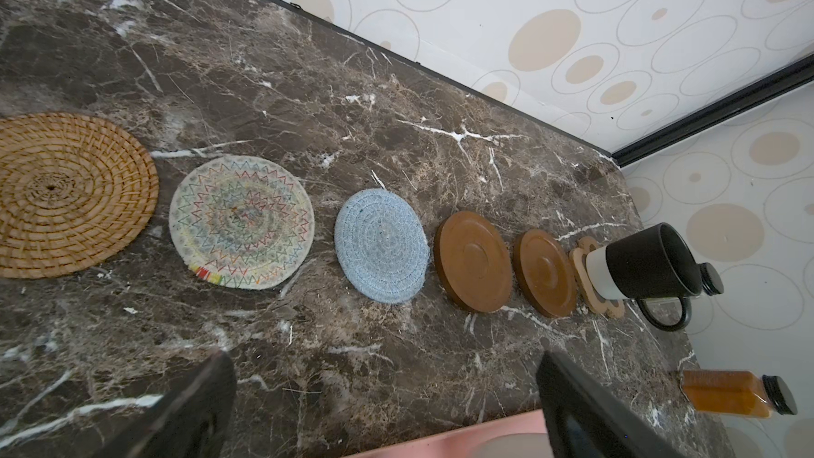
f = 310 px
Does the end effector have to travel left to line up with the wooden disc at pixel 472,258?
Options: No | Yes
No
Does the black mug lie left or right of the jaws?
Options: right | left
right
How far is it, along the gripper's heading, from the fingertips to the black mug?
Options: 14 centimetres | 8 centimetres | 44 centimetres | 25 centimetres
25 centimetres
